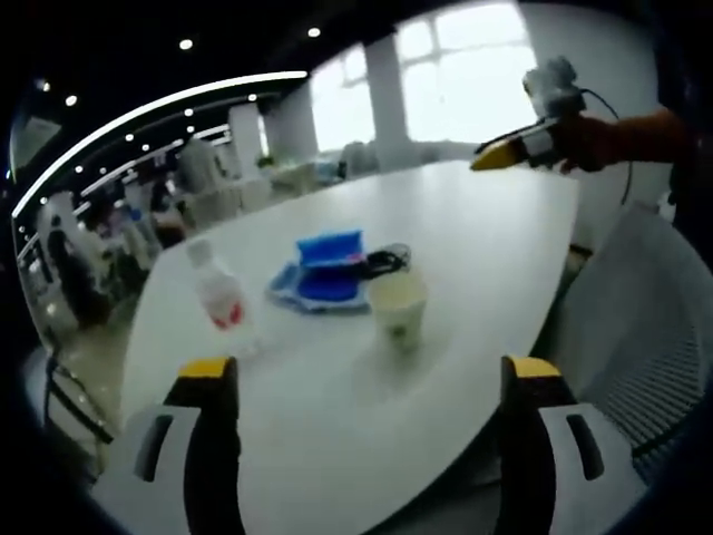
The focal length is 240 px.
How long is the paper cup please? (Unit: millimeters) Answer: 97 mm end to end.
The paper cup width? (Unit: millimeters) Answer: Approximately 54 mm.
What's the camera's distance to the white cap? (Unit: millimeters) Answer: It's about 220 mm away.
